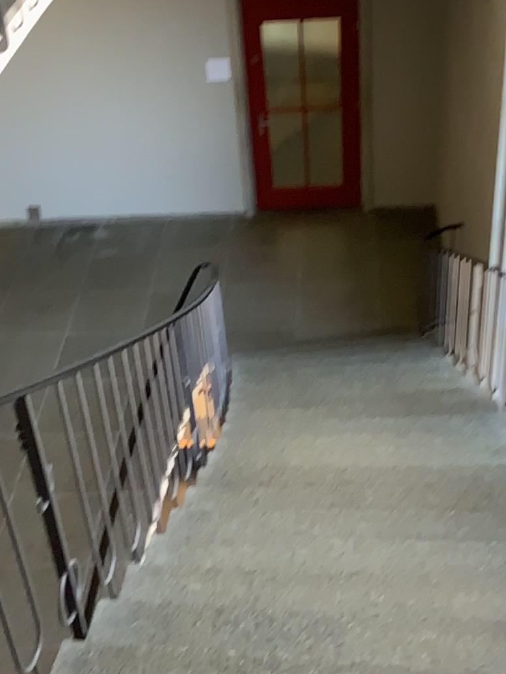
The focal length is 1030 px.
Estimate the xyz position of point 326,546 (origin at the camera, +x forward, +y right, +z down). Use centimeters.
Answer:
(369, 26, 75)

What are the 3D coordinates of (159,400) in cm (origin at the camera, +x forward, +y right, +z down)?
(402, -36, 25)

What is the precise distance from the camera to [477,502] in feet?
13.4

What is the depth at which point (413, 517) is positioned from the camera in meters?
3.95

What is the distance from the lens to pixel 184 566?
11.7 feet

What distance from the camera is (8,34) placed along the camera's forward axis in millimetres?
4407

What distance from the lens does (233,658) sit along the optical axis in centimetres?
282

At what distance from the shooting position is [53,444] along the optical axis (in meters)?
2.74

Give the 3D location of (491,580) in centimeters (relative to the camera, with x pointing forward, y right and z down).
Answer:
(335, 78, 79)

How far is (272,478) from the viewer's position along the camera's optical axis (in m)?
4.42

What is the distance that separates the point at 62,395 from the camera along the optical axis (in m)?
2.85

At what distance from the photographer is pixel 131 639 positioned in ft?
9.76
